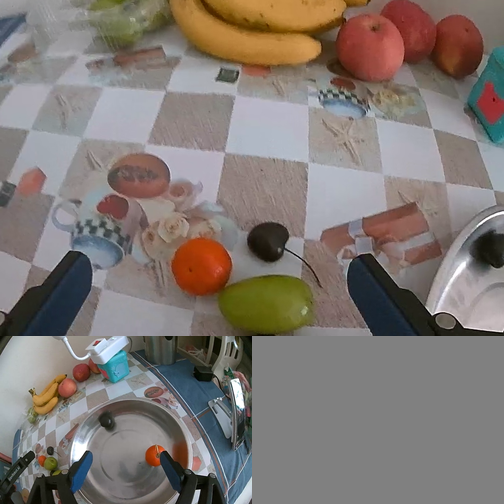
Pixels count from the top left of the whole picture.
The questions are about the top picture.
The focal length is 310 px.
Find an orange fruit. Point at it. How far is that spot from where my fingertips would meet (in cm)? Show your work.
Where the fingertips would meet: pixel (216, 243), depth: about 13.1 cm
Orange fruit: pixel (200, 265), depth: about 17.4 cm
Forward = object depth - fingertip depth = 17.4 - 13.1 = 4.3 cm
Right of the fingertips: about -0.9 cm
Down from the fingertips: about 2.5 cm
Total distance = sqrt(forward^2 + right^2 + down^2) = sqrt(4.3^2 + (-0.9)^2 + 2.5^2) = 5.1 cm
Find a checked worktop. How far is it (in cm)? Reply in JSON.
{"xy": [262, 131], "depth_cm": 25.6}
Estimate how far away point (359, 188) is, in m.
0.224
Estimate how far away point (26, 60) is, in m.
0.345
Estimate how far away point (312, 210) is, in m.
0.217
